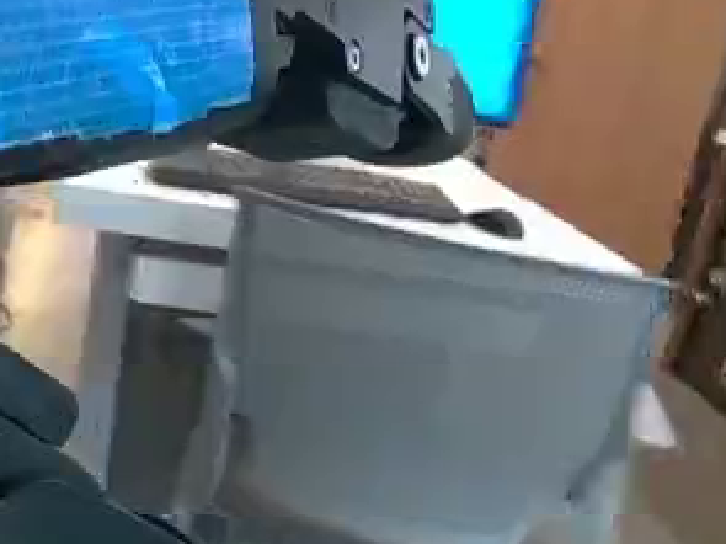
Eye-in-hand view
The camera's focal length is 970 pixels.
Depth-wise, how much farther is pixel x=668, y=377 than pixel x=387, y=321 in cm? Roughly is fine. Spell it out. -> Two hundred forty-seven centimetres
Estimate the real-world distance between pixel x=180, y=345 and pixel x=710, y=141. I need it in cm. Roughly is fine. Spell it out. -> Three hundred nineteen centimetres
Distance of pixel x=636, y=33 relative to pixel x=668, y=377 in cm? Roughly is fine. Spell it out. -> One hundred fifty-seven centimetres
I want to know how far pixel x=180, y=345 is from the camera. I need it in cm. Roughly is fine. Spell it out. -> One hundred forty-three centimetres
Calculate the distance from pixel x=387, y=321 to pixel x=601, y=126. I need it in cm. Roughly is fine. Spell it out. -> Three hundred fifty-three centimetres
Which one is more in the foreground, pixel x=710, y=141 or pixel x=557, y=513? -> Pixel x=557, y=513
How far away from the viewer does pixel x=601, y=126 sit in cm? Roughly is fine. Spell it out. -> Four hundred thirty-six centimetres
Can you tell how far pixel x=636, y=33 is from the camera in cm? Roughly is fine. Spell it out. -> Four hundred twenty-five centimetres
